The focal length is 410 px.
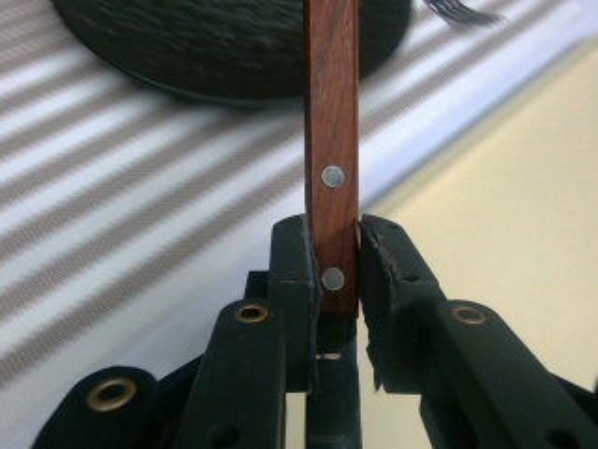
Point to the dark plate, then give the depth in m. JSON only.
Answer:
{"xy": [230, 47], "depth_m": 0.222}

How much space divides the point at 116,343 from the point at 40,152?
0.325 feet

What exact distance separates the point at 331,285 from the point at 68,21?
7.53 inches

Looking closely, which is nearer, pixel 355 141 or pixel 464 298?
pixel 355 141

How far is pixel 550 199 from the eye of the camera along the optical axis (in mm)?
228

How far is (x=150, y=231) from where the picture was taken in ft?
0.603

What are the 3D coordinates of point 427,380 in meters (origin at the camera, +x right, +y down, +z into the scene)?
(0.023, 0.028, 0.072)

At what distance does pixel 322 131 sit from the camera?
0.097 m

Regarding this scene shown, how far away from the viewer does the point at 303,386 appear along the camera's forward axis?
7.5 cm

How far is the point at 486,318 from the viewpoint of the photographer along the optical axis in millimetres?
68

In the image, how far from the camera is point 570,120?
0.255 m

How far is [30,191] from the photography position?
0.182 metres

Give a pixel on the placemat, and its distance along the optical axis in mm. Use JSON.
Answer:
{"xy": [43, 216], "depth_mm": 179}

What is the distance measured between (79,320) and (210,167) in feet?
0.294

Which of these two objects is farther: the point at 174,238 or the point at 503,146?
the point at 503,146

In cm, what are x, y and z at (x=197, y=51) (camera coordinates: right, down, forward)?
(-5.4, -9.2, 21.5)

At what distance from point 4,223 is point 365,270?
0.165 meters

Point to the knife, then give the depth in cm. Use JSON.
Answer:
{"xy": [331, 141], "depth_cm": 9.7}

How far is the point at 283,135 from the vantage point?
0.217 metres

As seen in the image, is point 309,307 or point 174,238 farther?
point 174,238
